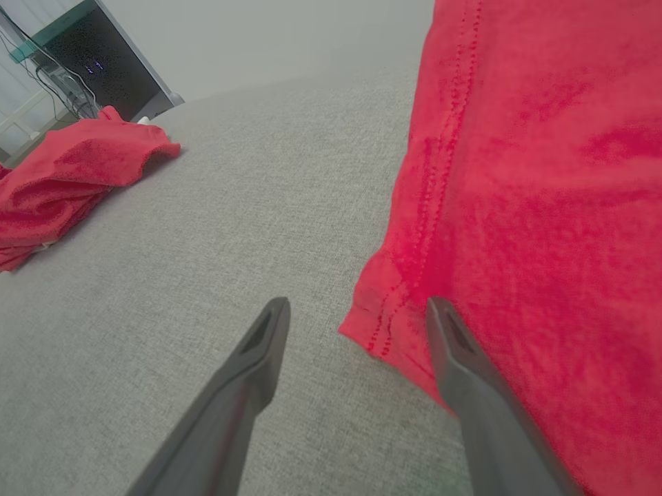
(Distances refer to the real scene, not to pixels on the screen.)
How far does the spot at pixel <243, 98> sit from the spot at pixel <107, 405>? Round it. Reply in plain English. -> The distance separating the spot at pixel <107, 405> and the spot at pixel <243, 98> is roughly 34 centimetres.
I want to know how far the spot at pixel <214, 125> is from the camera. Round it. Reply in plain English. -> The distance between the lens and the spot at pixel <214, 125> is 36 centimetres.
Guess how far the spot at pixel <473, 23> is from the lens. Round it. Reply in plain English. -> The estimated depth of the spot at pixel <473, 23> from the camera is 11 centimetres.
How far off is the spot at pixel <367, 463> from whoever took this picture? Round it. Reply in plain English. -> Along the camera's viewing axis, the spot at pixel <367, 463> is 10 centimetres out.
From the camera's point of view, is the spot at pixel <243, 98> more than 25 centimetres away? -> Yes.
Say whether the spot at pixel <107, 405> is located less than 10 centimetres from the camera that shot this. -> No.
